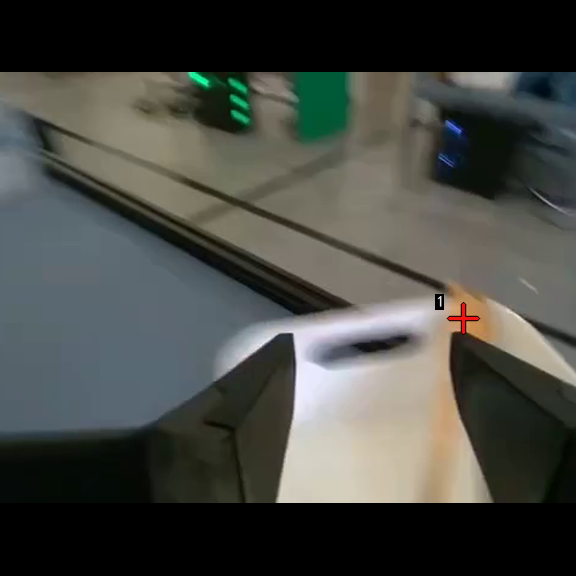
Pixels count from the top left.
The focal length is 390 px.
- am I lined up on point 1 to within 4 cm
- No
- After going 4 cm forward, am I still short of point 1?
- Yes
